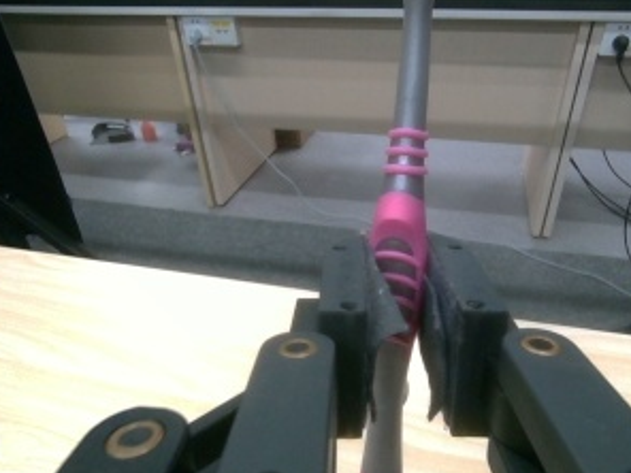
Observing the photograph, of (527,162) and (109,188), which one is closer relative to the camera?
(527,162)

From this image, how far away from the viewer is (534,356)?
0.214 feet

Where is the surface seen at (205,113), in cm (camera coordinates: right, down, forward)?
(-37.2, -41.9, 162.3)

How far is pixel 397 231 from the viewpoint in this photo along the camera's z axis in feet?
0.328

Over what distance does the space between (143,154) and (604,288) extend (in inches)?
79.47

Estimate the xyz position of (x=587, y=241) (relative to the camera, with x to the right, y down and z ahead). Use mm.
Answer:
(900, 18, 1463)

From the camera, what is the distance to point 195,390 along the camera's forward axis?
0.302m

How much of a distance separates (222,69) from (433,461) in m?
1.513

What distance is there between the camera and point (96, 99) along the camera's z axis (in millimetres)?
1697

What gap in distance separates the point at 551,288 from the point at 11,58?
1.527 metres

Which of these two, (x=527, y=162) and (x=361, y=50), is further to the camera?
(x=527, y=162)

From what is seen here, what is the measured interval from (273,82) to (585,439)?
5.167 feet

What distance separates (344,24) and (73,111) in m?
1.062

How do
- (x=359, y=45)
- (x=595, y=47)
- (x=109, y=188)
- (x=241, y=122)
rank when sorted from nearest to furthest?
(x=595, y=47) → (x=359, y=45) → (x=241, y=122) → (x=109, y=188)

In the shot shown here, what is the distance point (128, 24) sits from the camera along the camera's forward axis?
149.3 centimetres

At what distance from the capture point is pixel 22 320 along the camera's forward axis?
375 mm

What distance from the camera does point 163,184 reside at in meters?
2.019

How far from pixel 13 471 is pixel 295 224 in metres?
1.425

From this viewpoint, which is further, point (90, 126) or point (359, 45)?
point (90, 126)

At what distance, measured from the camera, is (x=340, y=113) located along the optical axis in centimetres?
151.7

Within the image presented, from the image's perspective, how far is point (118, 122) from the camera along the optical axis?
2.571m

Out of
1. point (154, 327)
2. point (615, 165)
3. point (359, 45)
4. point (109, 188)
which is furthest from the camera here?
point (109, 188)

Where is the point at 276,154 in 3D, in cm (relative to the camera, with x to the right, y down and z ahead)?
(-18.1, -38.6, 221.0)
